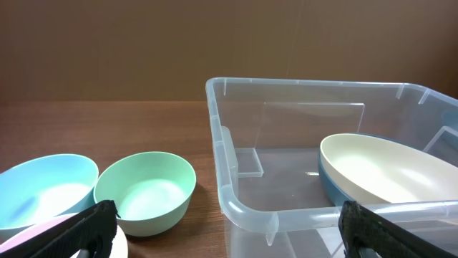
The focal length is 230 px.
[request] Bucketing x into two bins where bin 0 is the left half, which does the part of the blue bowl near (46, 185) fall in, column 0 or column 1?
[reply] Column 0.
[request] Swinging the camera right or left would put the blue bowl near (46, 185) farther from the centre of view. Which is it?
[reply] Right.
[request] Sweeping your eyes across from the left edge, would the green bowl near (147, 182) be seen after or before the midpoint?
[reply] Before.
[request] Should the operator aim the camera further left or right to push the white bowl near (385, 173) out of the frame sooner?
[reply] Left.
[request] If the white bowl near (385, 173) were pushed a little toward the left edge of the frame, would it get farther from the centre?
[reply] No.
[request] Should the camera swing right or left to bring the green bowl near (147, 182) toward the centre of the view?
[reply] Left.
